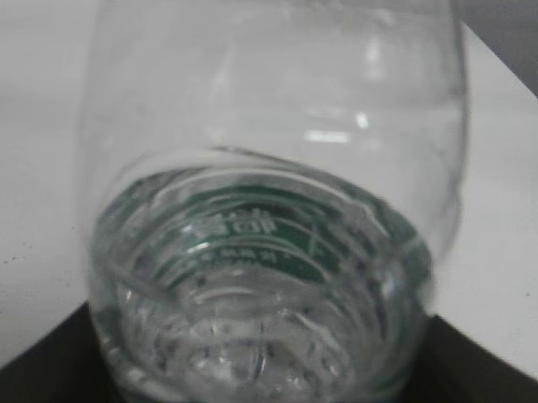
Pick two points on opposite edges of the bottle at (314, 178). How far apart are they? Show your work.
Physical size ≈ 22.6 cm
Opposite edges: (77, 178), (460, 178)
Apparent size = 460 − 77 = 383 px
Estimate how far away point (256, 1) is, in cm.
60.3
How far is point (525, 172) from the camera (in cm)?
28.4
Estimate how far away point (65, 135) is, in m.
0.296
